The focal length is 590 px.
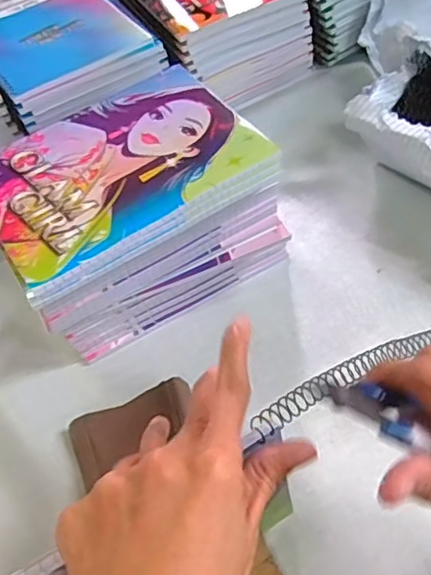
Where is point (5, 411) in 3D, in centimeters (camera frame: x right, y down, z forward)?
(-16.1, 9.6, 48.8)

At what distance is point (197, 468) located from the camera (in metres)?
0.239

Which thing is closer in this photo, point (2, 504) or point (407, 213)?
point (2, 504)

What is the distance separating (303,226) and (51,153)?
0.770 feet

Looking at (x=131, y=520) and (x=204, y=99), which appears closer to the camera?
(x=131, y=520)

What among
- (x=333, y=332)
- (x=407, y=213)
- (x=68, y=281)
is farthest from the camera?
(x=407, y=213)

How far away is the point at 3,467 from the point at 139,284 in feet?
0.536

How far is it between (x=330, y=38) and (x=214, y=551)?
549mm

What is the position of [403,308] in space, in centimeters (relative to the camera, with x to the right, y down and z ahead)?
(16.1, 1.8, 49.0)

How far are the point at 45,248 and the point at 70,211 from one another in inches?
1.36

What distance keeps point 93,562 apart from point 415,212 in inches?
16.96

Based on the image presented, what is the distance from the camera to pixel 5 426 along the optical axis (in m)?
0.479

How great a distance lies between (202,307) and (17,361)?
15.8cm

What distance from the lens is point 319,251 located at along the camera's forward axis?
540mm

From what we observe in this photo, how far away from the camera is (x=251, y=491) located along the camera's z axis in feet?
0.857

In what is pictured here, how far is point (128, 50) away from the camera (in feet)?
1.938

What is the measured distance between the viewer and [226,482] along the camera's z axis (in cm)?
23.8

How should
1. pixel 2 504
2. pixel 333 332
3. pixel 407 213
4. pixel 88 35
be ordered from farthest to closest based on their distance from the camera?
pixel 88 35, pixel 407 213, pixel 333 332, pixel 2 504

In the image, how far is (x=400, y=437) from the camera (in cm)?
25.5

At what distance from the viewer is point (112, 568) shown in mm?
227

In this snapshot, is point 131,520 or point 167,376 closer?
point 131,520

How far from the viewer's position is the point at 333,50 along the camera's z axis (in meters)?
0.617

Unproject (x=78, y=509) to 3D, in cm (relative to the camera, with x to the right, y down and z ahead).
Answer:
(-5.3, 8.8, 24.7)
